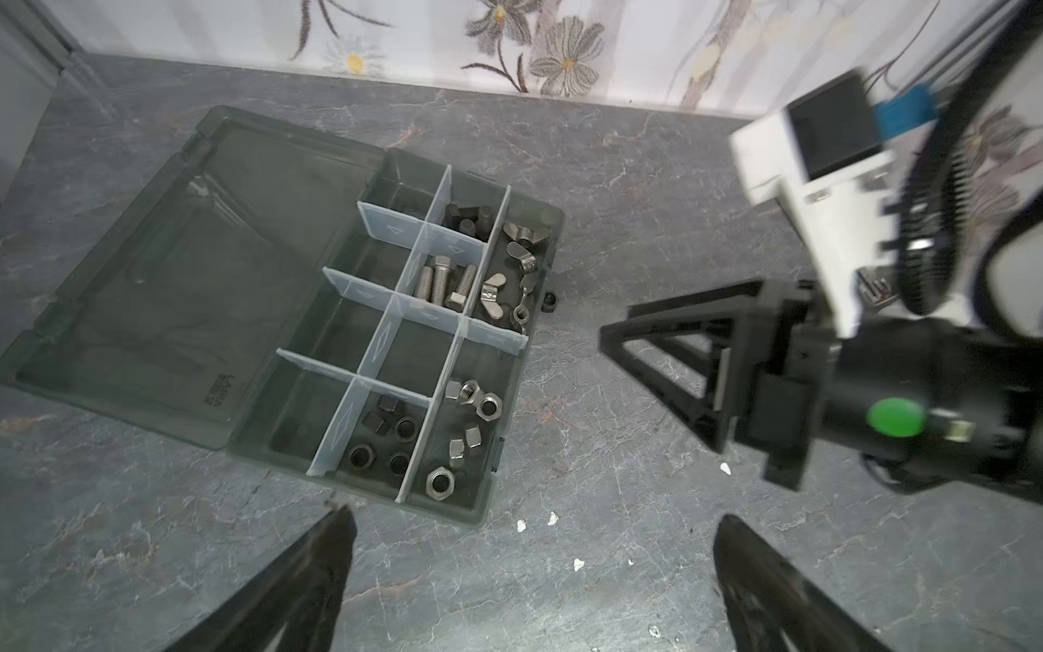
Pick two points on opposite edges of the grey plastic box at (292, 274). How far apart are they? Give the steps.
Physical span ≈ 30.6 cm
Edges: (237, 455), (335, 136)
Span in the image = √((335 - 237)² + (455 - 136)²) = 334 px
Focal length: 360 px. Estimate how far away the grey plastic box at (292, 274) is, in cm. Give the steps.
Distance from the camera = focal length · physical span / span in the image = 360 · 30.6 / 334 = 33.0 cm
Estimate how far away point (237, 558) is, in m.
0.281
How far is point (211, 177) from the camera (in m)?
0.379
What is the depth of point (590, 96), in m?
0.557
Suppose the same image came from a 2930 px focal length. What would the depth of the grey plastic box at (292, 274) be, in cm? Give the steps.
Distance from the camera = focal length · physical span / span in the image = 2930 · 30.6 / 334 = 268.4 cm
